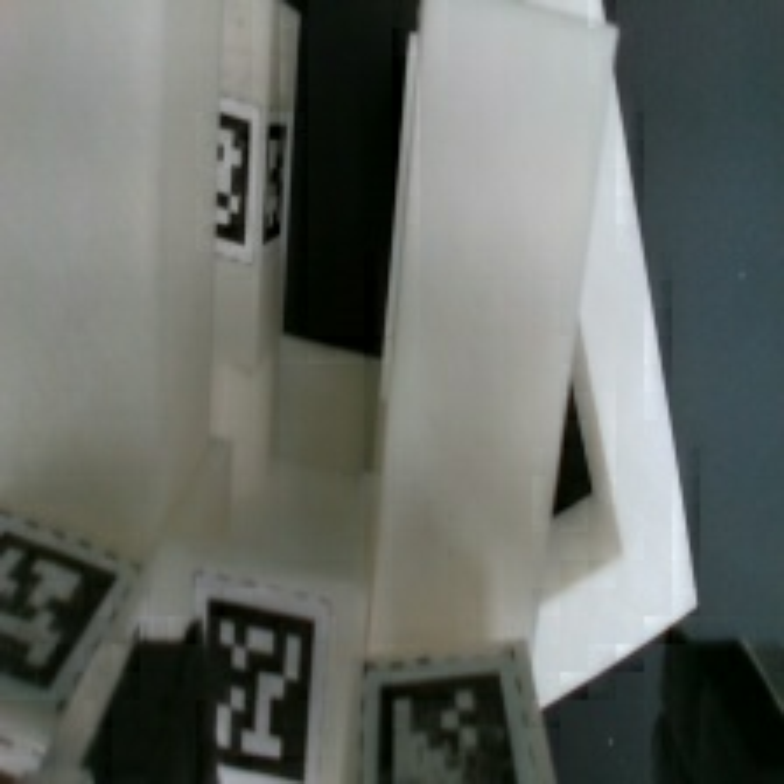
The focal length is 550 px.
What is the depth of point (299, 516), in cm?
16.5
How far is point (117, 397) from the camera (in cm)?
9.2
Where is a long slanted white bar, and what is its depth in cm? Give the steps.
Position in the image: (512, 99)
Edge pixels: (397, 323), (572, 339)
Size in pixels = √((572 − 397)² + (339 − 323)²) = 176 px
Real size ≈ 2.8 cm
Depth = focal length × real size ÷ size in pixels = 550 × 2.8 ÷ 176 = 8.8 cm
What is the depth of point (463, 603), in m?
0.10
